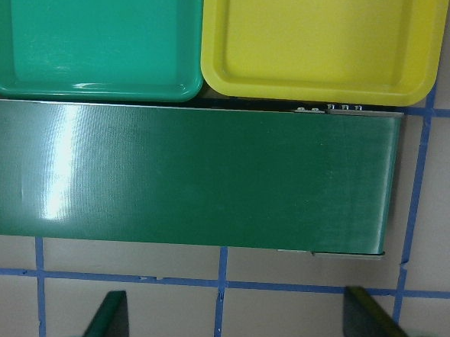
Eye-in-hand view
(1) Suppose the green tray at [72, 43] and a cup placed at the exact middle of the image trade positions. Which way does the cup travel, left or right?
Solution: left
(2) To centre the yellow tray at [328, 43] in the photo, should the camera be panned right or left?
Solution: right
